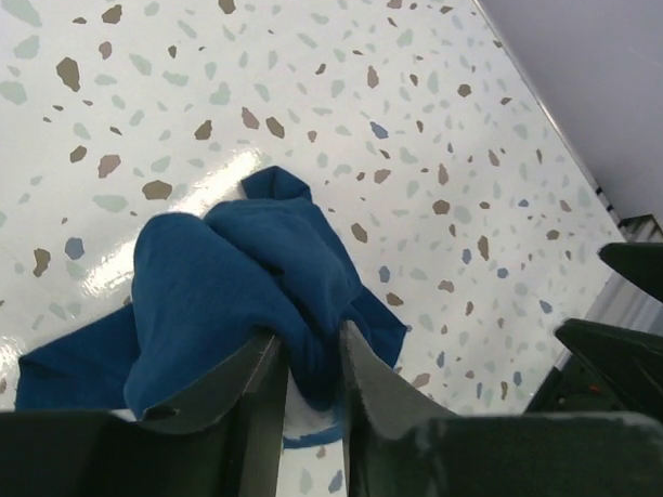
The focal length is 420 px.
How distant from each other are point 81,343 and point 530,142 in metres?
0.487

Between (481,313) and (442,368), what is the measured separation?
73 mm

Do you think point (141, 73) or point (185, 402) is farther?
point (141, 73)

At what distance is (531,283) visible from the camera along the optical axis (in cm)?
46.7

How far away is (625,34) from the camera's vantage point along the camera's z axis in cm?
44.0

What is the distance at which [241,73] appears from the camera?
359mm

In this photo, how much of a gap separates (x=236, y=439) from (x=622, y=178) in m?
0.631

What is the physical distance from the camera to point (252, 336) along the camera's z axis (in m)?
0.121

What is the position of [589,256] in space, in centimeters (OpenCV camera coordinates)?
(31.7, 0.9, 51.0)

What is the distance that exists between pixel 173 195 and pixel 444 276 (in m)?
0.263

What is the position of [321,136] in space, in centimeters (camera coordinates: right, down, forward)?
(-0.9, -10.1, 38.3)

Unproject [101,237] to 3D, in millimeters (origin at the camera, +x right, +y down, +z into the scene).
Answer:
(-167, -8, 306)

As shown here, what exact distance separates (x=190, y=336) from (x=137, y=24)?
296 mm

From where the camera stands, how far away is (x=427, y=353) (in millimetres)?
406

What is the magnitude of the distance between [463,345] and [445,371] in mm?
33

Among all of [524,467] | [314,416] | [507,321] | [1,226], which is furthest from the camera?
[507,321]

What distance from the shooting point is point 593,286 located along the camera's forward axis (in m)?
0.507

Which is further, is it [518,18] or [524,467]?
[518,18]

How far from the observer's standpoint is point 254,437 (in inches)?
3.22

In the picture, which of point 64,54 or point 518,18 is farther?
point 518,18

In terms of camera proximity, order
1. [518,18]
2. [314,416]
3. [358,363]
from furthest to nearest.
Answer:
[518,18], [314,416], [358,363]

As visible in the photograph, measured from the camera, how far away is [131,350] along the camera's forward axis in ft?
0.983

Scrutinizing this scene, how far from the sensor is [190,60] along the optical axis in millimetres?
344
